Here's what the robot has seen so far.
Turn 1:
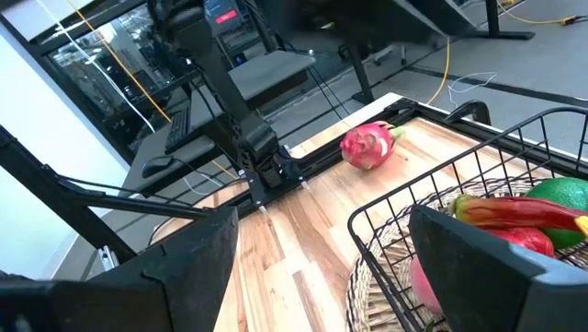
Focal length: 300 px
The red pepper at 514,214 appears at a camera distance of 30.5 centimeters.
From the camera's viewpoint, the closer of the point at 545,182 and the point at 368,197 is the point at 545,182.
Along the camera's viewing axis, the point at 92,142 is 316.0 centimeters out.
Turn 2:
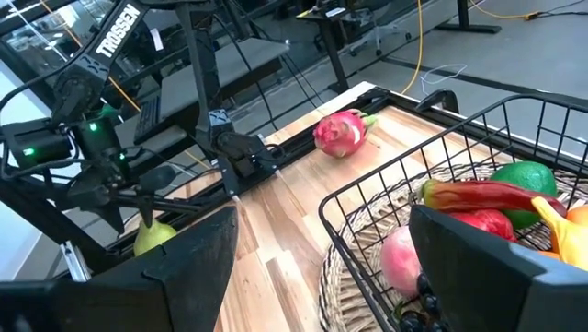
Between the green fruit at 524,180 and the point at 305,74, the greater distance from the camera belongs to the point at 305,74.
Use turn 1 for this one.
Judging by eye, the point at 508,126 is 180.0 centimeters from the camera.
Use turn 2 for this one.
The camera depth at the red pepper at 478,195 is 31.7 centimeters.
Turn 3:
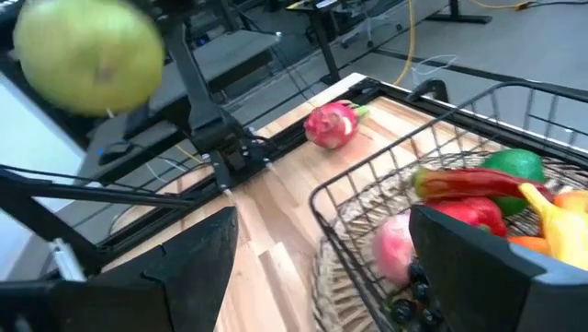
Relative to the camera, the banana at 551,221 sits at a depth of 24.0 centimeters.
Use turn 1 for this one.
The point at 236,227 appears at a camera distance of 10.4 centimeters.
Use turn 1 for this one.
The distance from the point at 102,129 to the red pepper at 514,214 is 388.4 centimeters.
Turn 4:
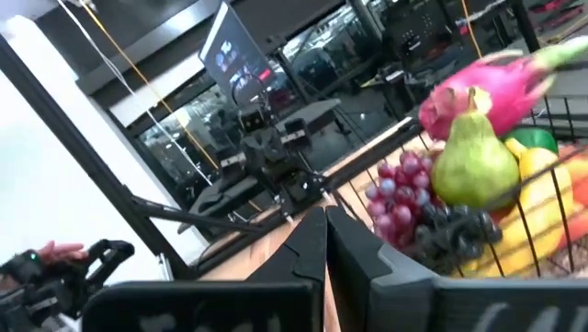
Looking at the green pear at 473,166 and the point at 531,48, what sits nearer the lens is the green pear at 473,166.
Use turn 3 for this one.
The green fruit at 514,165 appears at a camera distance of 32.9 centimeters.
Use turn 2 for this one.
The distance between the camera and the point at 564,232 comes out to 23.9 centimeters.
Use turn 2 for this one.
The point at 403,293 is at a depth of 32.6 centimeters.
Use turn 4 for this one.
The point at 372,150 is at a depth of 80.4 centimeters.
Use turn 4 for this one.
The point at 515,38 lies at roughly 356.1 centimeters from the camera.
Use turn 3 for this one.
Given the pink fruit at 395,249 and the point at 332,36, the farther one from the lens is the point at 332,36.
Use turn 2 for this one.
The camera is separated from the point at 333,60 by 275.1 centimeters.
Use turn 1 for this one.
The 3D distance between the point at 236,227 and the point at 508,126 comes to 215.3 centimeters.
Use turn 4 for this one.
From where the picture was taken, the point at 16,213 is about 237.7 centimeters away.
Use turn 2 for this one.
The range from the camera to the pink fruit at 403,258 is 31.7 centimeters.
